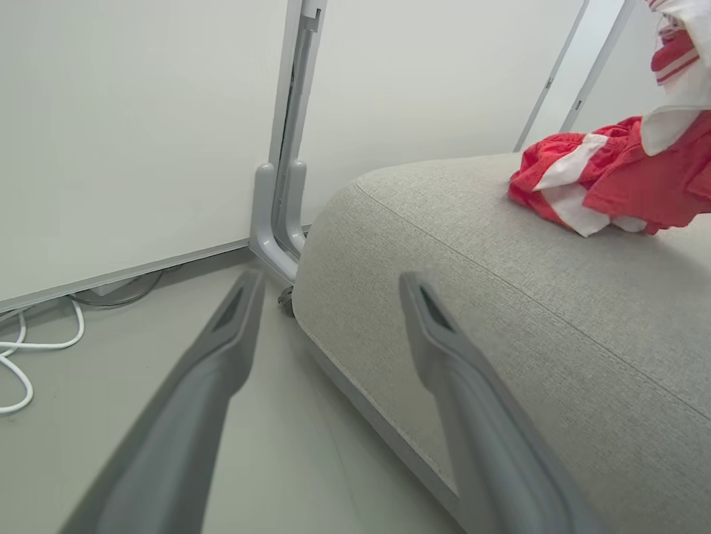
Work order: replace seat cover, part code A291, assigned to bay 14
1. Is the point at (458,76) or is the point at (69,498) the farther one from the camera? Tell me briefly.
The point at (458,76) is the more distant one.
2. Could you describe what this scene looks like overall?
A grey gripper with two fingers points toward a rounded, grey fabric-covered seat on a smooth grey floor. Red and white cloth lies on the seat at the upper right. Behind it are pale panels with a metal frame, and a white cable lies on the floor at the left.
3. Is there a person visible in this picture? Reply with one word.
No
4. I'm checking: the point at (545,230) further than 0.29 m from the camera? Write 1 for yes and 0 for no.
1
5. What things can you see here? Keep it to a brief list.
Gripper fingers, grey upholstered seat, red and white cloth, pale panels, metal frame, cables
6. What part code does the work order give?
A291
7. camera to the point at (558,177) distance pls
I need it in metres. Tell me briefly.
0.362 m.
